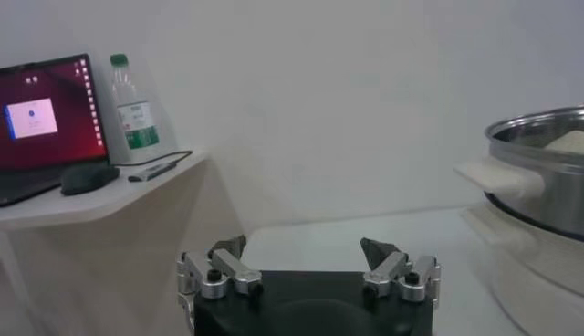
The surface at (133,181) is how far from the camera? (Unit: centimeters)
Its depth is about 51.2 centimeters.
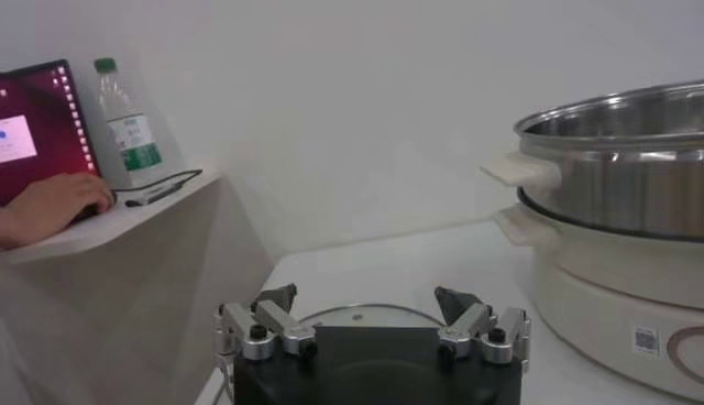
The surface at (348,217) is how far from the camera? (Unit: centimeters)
Its depth is about 74.2 centimeters.
